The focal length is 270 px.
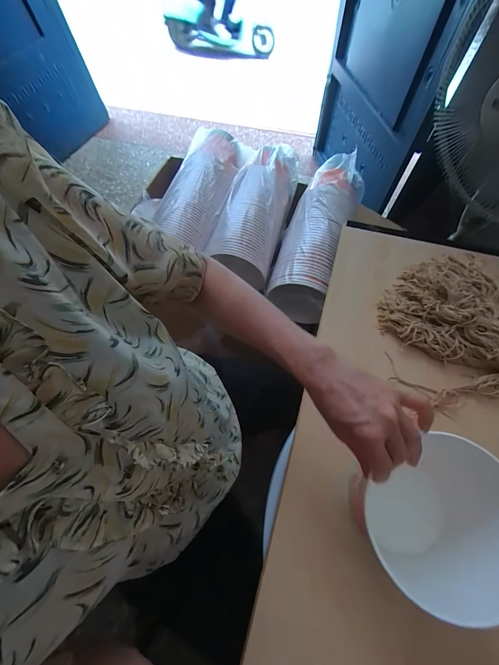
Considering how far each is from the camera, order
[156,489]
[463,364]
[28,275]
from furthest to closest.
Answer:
[463,364], [156,489], [28,275]

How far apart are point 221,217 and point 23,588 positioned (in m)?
0.716

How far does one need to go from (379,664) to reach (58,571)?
16.23 inches

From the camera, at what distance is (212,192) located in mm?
741

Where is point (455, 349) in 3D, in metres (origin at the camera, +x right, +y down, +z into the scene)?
(0.352, 0.030, 0.468)

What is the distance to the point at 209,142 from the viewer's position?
32.60 inches

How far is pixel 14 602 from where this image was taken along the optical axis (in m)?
0.175

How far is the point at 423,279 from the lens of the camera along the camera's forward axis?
517 mm

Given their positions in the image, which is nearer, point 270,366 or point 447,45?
point 270,366

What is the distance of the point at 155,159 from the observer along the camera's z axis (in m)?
1.753

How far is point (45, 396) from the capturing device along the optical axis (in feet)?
0.587

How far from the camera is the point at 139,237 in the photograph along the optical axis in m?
0.274

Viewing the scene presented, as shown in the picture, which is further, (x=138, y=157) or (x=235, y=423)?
(x=138, y=157)

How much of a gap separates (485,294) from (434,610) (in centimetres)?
48.9

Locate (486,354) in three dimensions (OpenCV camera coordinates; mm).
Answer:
(393, 37, 455)

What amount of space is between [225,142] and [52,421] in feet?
2.959

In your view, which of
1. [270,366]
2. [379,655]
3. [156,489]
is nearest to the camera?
[156,489]

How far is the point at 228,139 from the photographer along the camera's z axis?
834 mm

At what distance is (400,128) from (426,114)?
0.099 m

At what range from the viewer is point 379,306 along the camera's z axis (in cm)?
52.8

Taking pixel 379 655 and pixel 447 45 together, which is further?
pixel 447 45

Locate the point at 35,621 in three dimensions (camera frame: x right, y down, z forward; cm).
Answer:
(-14.3, 19.4, 18.4)

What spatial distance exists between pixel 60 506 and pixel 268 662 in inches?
14.73
